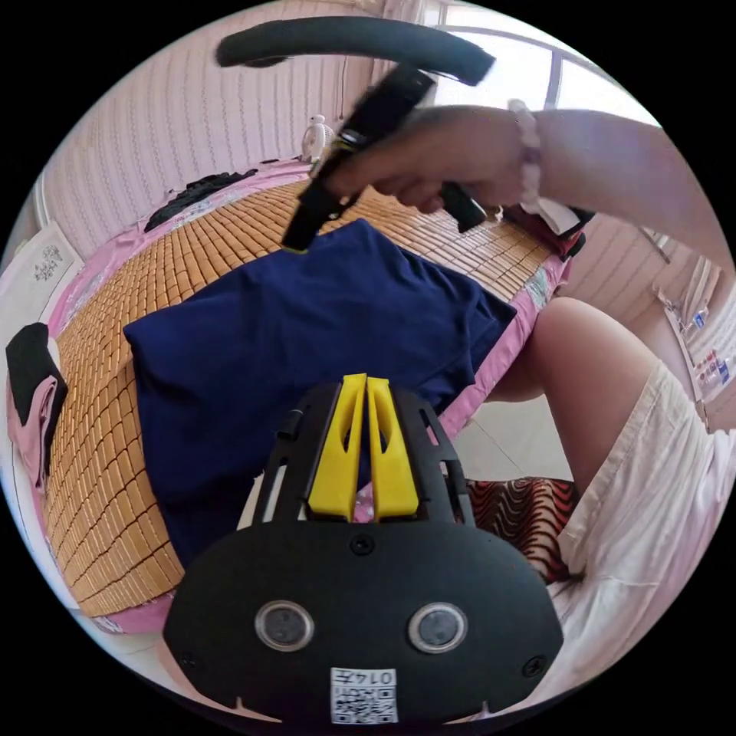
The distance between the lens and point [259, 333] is 26.1 cm.
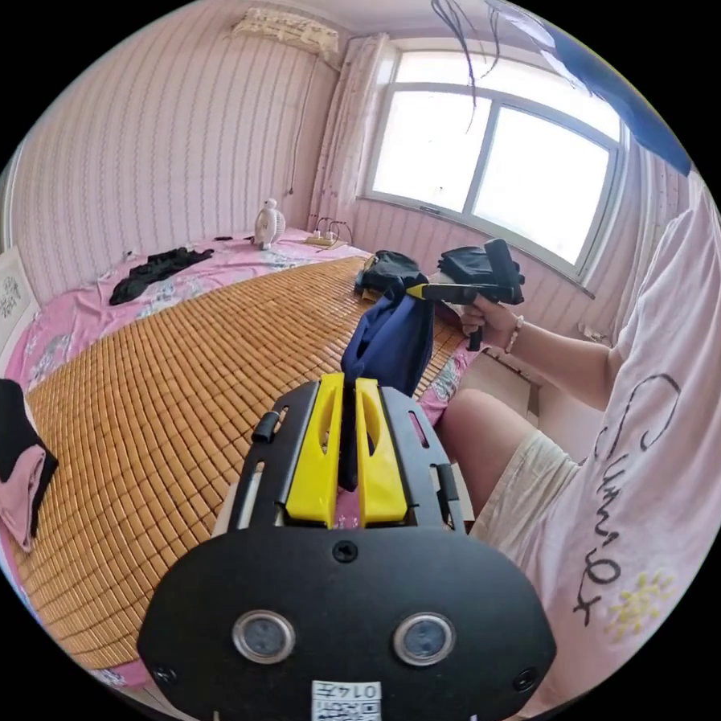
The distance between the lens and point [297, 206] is 235.7 cm.
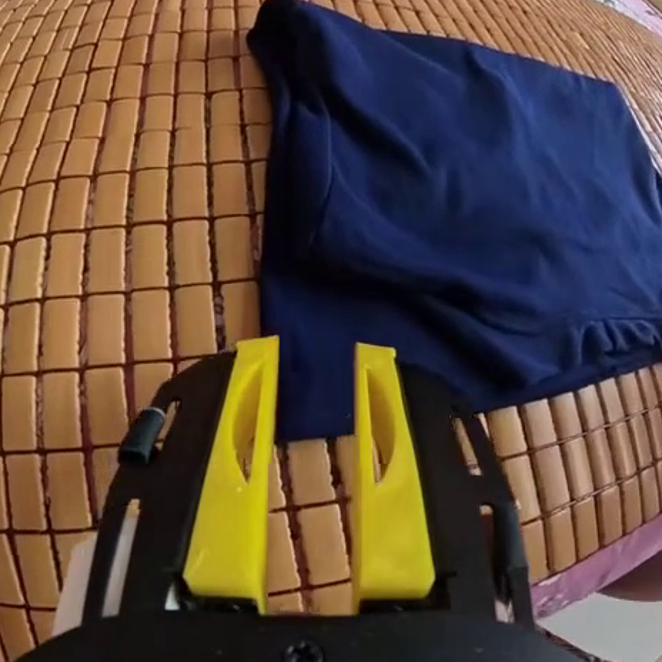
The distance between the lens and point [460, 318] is 27.0 cm.
